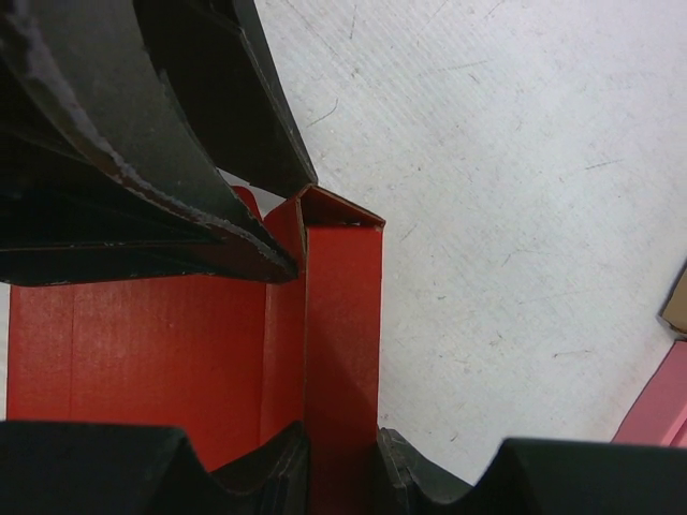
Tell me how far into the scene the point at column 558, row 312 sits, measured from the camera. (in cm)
20.8
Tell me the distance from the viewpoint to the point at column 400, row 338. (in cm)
19.6
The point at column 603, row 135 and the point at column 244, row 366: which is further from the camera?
point at column 603, row 135
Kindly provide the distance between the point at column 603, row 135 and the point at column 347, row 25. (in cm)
13.5
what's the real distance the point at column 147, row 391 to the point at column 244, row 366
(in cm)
4.0
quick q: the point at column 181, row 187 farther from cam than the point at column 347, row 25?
Nope.
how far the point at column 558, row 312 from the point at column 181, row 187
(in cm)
19.5
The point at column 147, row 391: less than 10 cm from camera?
Nope.
